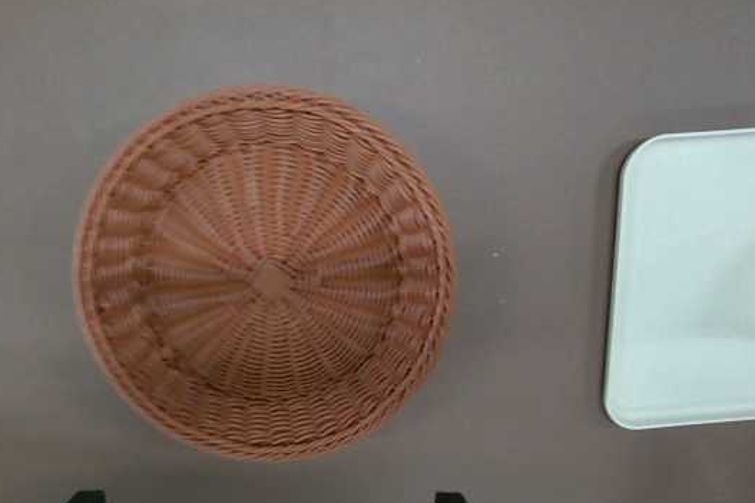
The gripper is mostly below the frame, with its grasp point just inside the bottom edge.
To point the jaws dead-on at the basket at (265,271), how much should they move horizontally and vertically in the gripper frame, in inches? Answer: Left 1.1 in, up 1.7 in.
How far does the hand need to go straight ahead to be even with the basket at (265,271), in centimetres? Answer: 32.0 cm.
